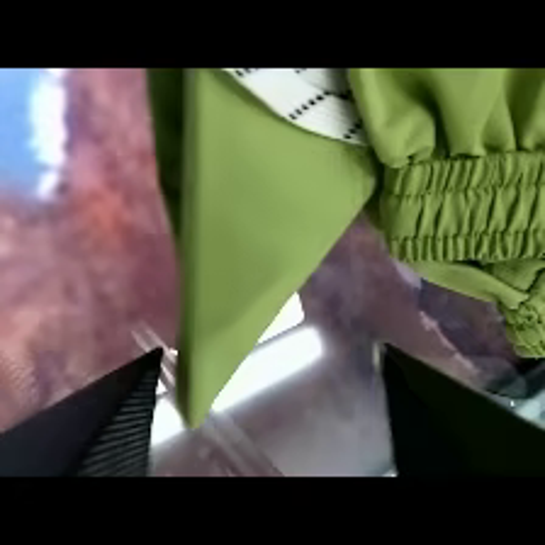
### What's the distance between the spot at pixel column 509, row 371 and the spot at pixel column 234, row 446 in millimeters?
173

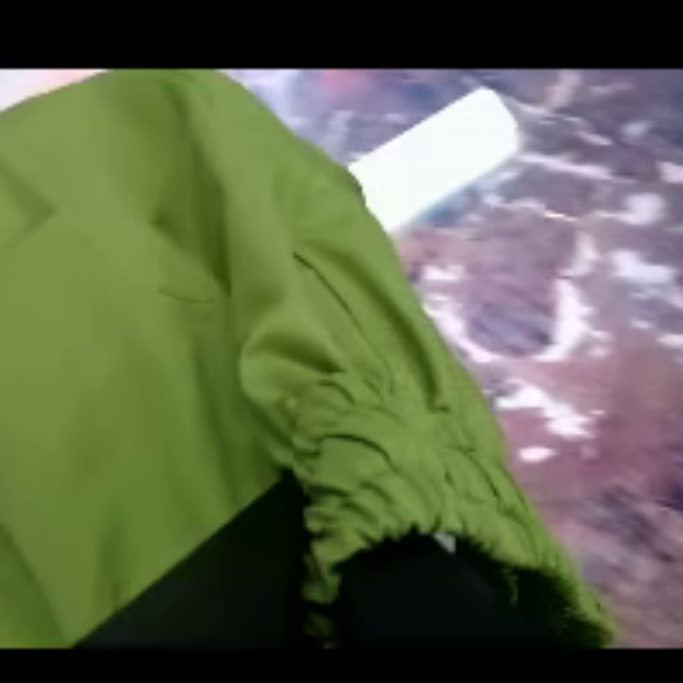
### What's the distance between the spot at pixel column 467, row 281 and the spot at pixel column 512, row 322 in millimeters?
28

